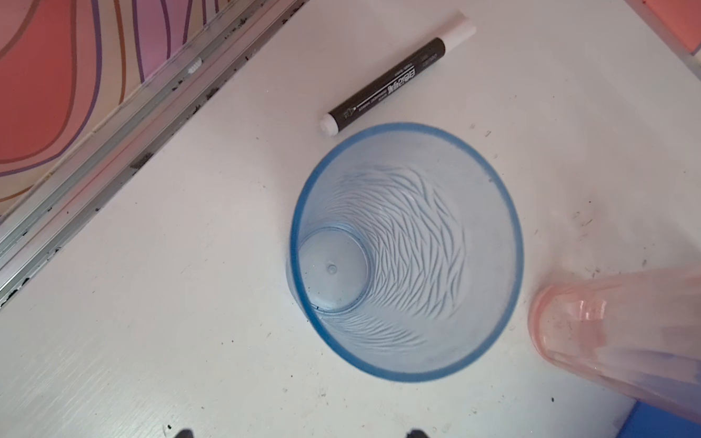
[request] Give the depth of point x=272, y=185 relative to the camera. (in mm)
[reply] Close to 256 millimetres.
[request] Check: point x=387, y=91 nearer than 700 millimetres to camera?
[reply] yes
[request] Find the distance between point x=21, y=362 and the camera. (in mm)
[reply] Roughly 193 millimetres.
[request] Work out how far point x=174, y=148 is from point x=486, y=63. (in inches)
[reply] Roughly 10.1 inches.
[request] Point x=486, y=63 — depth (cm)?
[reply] Somewhere near 32.0 centimetres.
